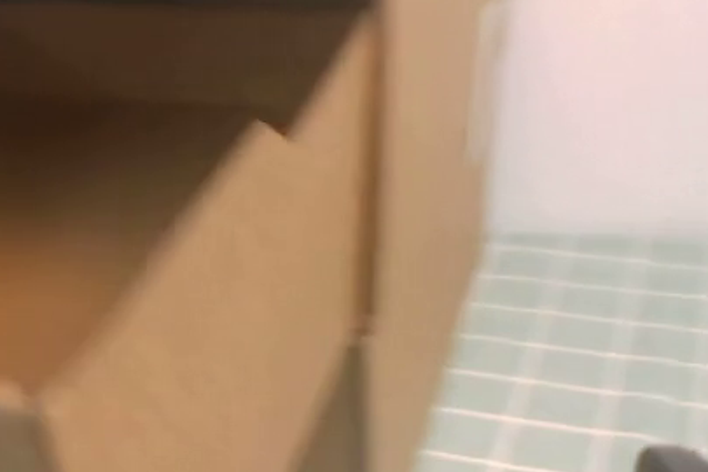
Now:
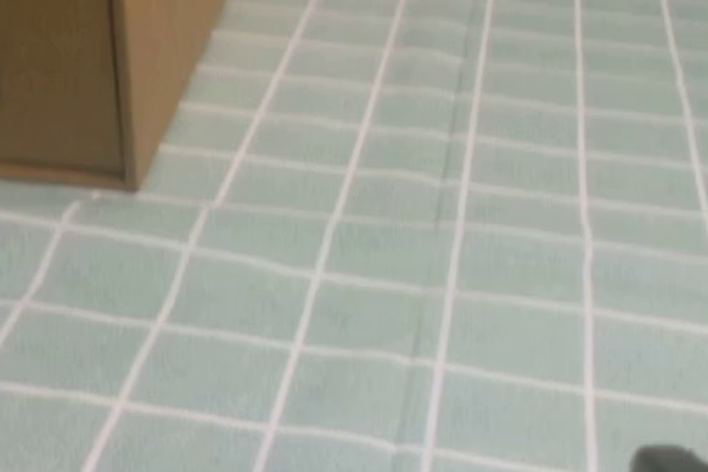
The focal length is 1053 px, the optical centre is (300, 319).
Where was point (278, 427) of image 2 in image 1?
out of view
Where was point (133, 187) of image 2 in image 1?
out of view
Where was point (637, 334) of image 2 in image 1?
out of view
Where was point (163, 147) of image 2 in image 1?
out of view
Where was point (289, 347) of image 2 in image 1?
out of view
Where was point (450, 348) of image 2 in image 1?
out of view
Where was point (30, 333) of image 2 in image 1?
out of view
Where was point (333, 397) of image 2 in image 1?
out of view
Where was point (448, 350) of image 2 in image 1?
out of view
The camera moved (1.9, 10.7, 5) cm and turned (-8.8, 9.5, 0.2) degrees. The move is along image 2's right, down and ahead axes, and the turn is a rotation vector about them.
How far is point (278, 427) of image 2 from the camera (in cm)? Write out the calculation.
In image 1: out of view, so can't triangulate
Depth ≈ 31.5 cm
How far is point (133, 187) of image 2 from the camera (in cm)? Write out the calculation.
In image 1: out of view, so can't triangulate
Depth ≈ 41.7 cm
